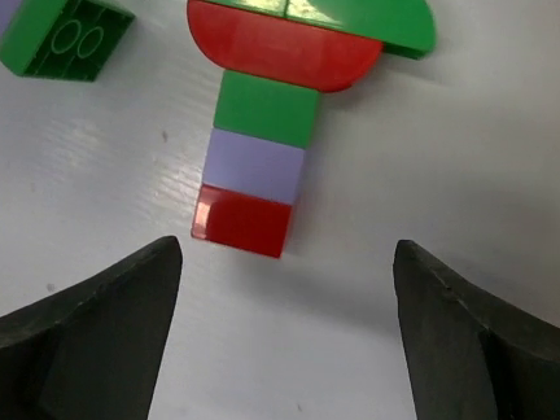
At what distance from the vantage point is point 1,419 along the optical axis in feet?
0.222

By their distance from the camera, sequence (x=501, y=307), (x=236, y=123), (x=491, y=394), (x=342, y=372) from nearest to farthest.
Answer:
(x=491, y=394)
(x=501, y=307)
(x=236, y=123)
(x=342, y=372)

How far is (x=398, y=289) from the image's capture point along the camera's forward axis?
14.1 centimetres

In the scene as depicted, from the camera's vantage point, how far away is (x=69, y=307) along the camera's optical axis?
0.095 meters

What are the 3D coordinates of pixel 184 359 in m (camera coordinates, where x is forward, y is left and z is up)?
(0.219, 0.040, -0.063)

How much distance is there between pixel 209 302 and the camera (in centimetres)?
21.2

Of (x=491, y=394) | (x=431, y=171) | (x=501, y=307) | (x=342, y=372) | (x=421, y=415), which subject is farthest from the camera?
(x=342, y=372)

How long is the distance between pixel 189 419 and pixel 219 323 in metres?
0.047

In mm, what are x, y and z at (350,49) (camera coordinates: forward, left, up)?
(155, -22, 50)

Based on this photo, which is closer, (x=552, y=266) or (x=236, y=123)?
(x=236, y=123)

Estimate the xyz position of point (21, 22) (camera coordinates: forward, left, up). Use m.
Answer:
(0.156, 0.079, 0.057)

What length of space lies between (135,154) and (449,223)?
4.95 inches

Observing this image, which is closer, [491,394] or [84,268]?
[491,394]

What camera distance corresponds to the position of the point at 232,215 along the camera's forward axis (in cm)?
17.1

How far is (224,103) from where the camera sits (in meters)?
0.164

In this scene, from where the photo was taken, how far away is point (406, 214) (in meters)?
0.194

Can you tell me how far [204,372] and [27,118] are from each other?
127 mm

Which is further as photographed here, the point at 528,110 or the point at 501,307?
the point at 528,110

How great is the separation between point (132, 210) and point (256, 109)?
7.6 cm

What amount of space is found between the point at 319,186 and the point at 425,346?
97 millimetres

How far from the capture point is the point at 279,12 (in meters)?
0.154

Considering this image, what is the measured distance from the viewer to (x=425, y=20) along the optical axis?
15.2 centimetres

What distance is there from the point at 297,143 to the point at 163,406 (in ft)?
0.441
